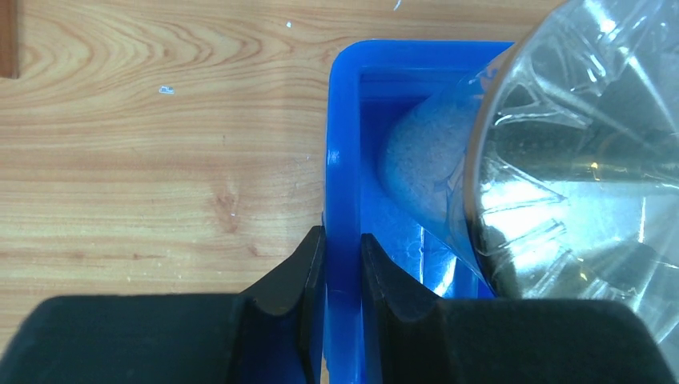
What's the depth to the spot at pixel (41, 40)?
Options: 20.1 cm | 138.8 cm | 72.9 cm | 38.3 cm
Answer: 20.1 cm
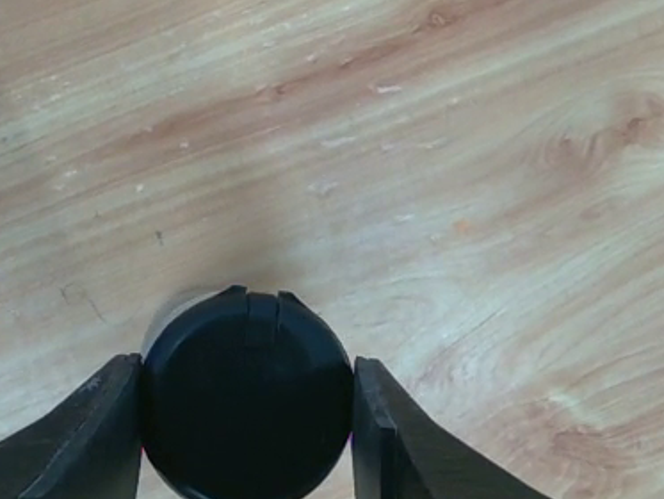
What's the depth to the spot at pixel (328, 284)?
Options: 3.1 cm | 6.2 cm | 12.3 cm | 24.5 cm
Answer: 24.5 cm
